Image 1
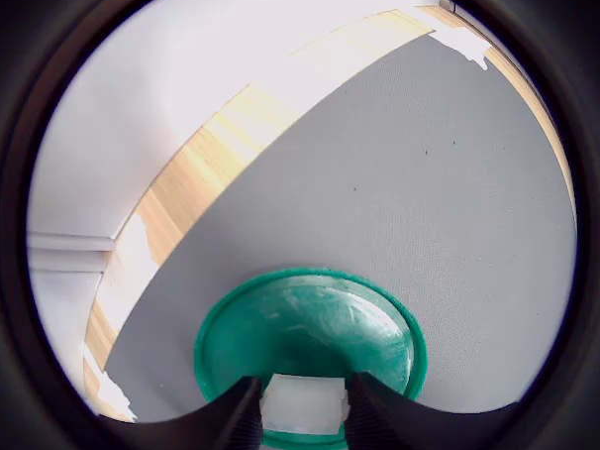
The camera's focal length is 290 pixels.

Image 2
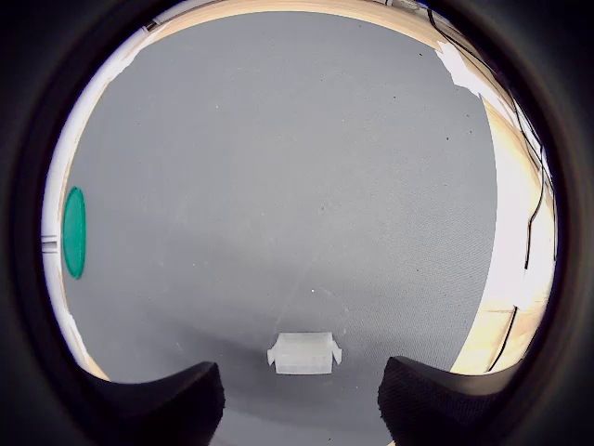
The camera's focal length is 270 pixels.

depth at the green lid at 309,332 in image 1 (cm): 8.7
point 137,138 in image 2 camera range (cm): 12.3
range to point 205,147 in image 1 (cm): 10.5
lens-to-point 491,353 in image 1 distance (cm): 7.6
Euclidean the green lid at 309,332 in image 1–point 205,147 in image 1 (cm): 8.1
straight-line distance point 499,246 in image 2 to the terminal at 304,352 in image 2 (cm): 12.8
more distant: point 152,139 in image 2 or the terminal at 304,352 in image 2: point 152,139 in image 2
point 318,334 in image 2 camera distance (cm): 11.2
